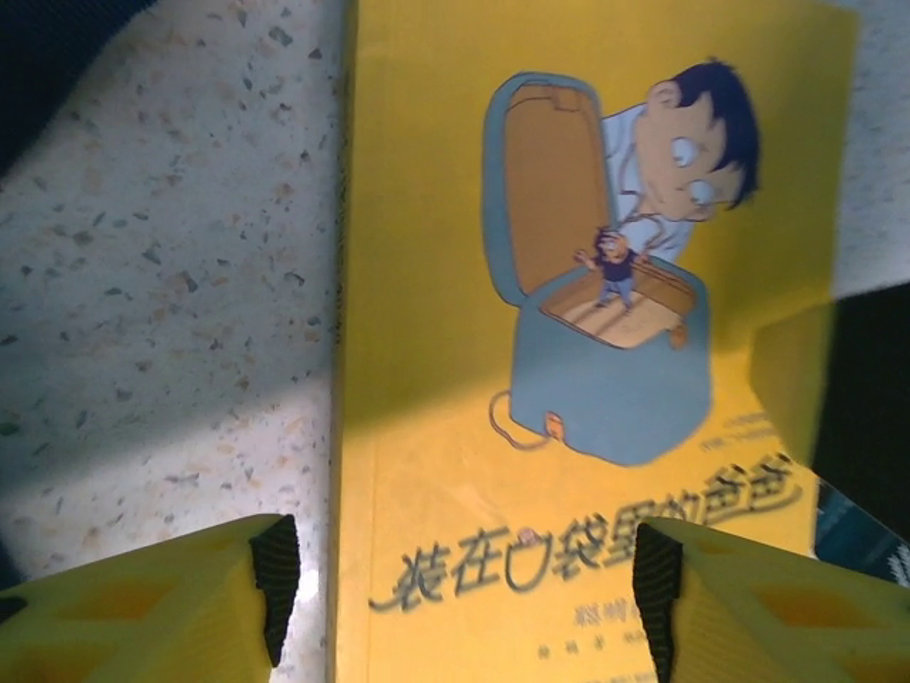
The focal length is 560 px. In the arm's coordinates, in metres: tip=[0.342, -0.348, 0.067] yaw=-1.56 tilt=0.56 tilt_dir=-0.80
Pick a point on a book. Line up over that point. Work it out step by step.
Book: pixel (592, 185)
Going straight down, the gripper lands at: (393, 472)
Error right in the picture ≈ 0.051 m
Error up in the picture ≈ 0.067 m
Picture right, in the arm's axes = (cos(yaw), sin(yaw)) = (cos(-1.56), sin(-1.56)) = (0.011, -1.000)
Picture up, in the arm's axes = (-sin(yaw), cos(yaw)) = (1.000, 0.011)
Move = error right × picture right + error up × picture up = 0.051 × (0.011, -1.000) + 0.067 × (1.000, 0.011) = (0.068, -0.050) m
Goal = tip + move = (0.342, -0.348) + (0.068, -0.050) = (0.410, -0.398) m
Length of the move = √(0.068² + (-0.050)²) = 0.084 m
Already lined up (within 0.02 m)? 0.084 ≥ 0.02, so no
